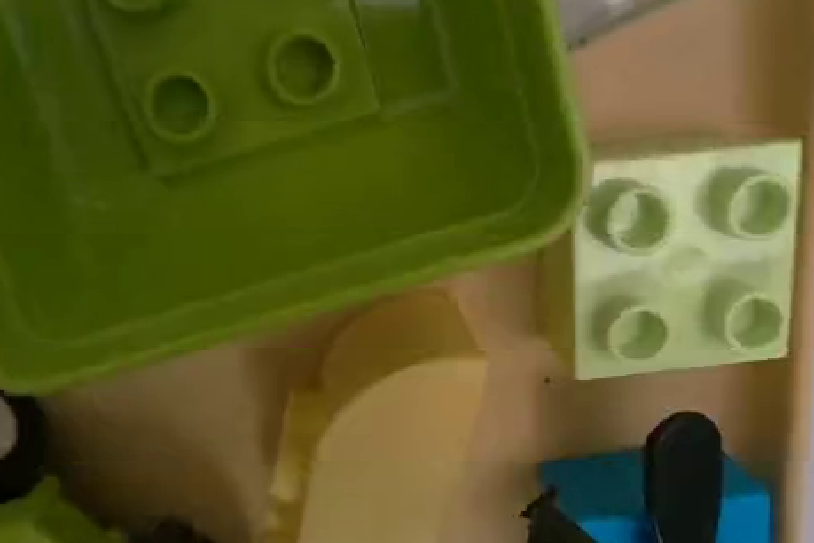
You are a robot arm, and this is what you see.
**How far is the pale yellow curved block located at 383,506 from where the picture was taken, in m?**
0.092

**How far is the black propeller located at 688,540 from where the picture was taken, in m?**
0.102

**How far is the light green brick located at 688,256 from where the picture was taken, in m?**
0.096

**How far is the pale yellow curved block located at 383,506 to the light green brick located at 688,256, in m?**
0.054

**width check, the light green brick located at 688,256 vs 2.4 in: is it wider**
no

